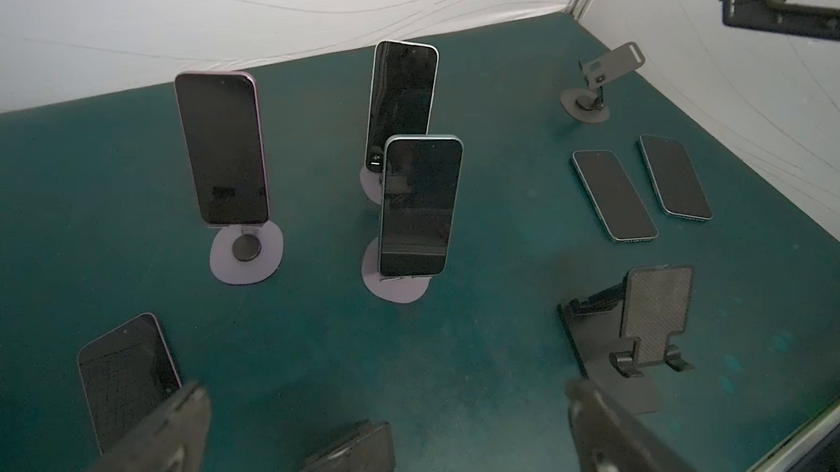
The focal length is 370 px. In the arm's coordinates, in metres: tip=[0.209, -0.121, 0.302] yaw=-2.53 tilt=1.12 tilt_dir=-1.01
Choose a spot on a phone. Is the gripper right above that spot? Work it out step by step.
Phone: pixel (215, 95)
Where the gripper would land: (362, 459)
Gap right in the image ≈ -0.144 m
Gap up in the image ≈ 0.251 m
Image right, in the arm's axes = (cos(yaw), sin(yaw)) = (cos(-2.53), sin(-2.53)) = (-0.819, -0.574)
Image up, in the arm's axes = (-sin(yaw), cos(yaw)) = (0.574, -0.819)
Move = gap right * image right + gap up * image up = -0.144 * (-0.819, -0.574) + 0.251 * (0.574, -0.819) = (0.262, -0.123) m
New position = tip + move = (0.209, -0.121) + (0.262, -0.123) = (0.471, -0.244) m
Length of the move = sqrt(0.262^2 + (-0.123)^2) = 0.289 m
Lined up (within 0.02 m)? 0.289 >= 0.02, so no
